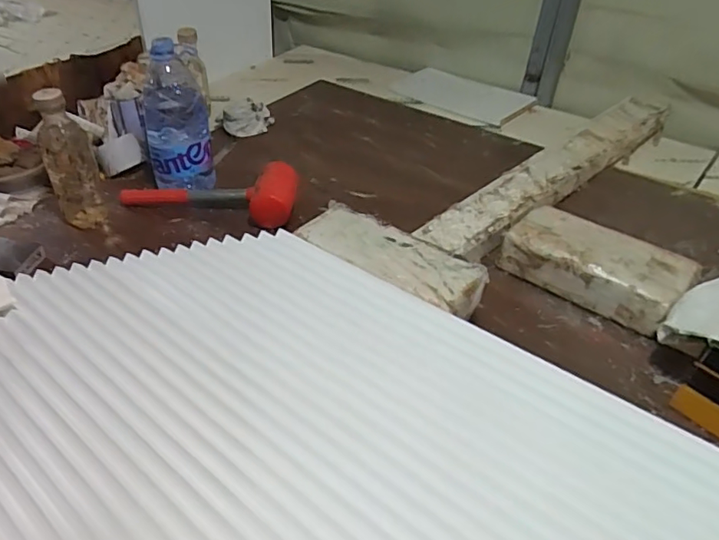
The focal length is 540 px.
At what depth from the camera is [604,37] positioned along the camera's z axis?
46.96 inches

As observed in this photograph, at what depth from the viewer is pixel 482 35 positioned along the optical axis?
4.518 ft

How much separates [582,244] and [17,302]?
0.671 m

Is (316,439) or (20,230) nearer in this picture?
(316,439)

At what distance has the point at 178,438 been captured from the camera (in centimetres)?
42.3

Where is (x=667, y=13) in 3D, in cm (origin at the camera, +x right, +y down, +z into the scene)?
(58.9, -49.9, 116.1)

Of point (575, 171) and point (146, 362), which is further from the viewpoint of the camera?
point (575, 171)

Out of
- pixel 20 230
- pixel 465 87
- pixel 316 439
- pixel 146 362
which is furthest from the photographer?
pixel 465 87

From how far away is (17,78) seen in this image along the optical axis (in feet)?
3.350

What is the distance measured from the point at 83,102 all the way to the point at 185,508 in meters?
1.004

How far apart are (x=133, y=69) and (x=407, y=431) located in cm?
94.9

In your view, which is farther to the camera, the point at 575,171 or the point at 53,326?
the point at 575,171

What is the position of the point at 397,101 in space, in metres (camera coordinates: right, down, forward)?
(0.080, -0.379, 1.251)

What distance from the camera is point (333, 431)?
0.446 meters

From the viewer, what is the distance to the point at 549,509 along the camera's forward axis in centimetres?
41.2

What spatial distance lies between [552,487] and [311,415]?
18.8 centimetres

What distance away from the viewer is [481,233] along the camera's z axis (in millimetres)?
779

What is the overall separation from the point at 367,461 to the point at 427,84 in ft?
3.440

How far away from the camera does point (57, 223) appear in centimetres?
82.8

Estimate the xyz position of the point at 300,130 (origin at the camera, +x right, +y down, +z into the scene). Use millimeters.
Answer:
(-125, -287, 1108)

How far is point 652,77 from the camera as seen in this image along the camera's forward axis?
1236 millimetres

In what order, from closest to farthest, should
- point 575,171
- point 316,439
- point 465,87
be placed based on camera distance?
1. point 316,439
2. point 575,171
3. point 465,87

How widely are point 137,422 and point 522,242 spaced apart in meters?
0.523
